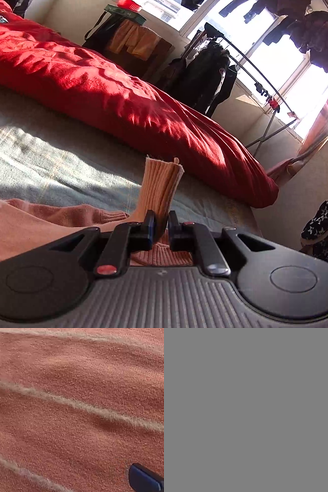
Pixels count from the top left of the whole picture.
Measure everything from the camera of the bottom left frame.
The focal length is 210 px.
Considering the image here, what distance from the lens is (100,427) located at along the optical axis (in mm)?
219

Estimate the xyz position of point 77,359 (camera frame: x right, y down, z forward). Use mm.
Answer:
(-5, -61, 247)

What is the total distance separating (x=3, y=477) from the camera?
22.1 cm

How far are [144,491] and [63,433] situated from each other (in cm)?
12.9

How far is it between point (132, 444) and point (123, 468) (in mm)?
25

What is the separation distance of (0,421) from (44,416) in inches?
2.43

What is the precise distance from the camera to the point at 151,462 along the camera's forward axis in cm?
19.3

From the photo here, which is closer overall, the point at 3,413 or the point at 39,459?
the point at 39,459

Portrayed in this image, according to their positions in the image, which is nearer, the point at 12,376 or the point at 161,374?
the point at 161,374

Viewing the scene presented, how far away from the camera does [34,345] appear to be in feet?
0.898

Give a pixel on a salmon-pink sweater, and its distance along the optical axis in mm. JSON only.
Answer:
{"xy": [68, 390], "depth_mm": 237}

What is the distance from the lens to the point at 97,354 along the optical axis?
0.245 m

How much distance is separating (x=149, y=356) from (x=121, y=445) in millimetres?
106

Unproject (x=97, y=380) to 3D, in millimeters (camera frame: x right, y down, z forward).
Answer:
(17, -32, 231)

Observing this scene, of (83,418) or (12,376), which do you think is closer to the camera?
(83,418)

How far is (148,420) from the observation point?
0.675 feet

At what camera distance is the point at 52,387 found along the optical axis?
0.243 metres

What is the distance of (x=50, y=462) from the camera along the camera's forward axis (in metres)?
0.215
